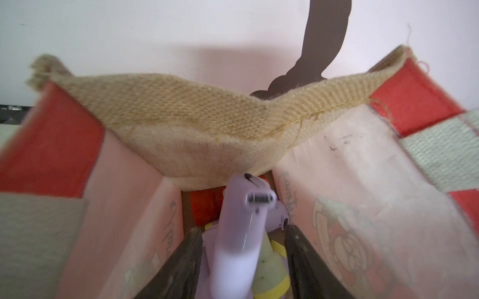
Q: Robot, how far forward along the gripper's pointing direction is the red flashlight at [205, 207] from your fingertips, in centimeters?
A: About 10.4 cm, forward only.
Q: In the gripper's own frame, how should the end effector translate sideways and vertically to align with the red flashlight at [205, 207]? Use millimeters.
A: It's 49 mm to the left and 88 mm down.
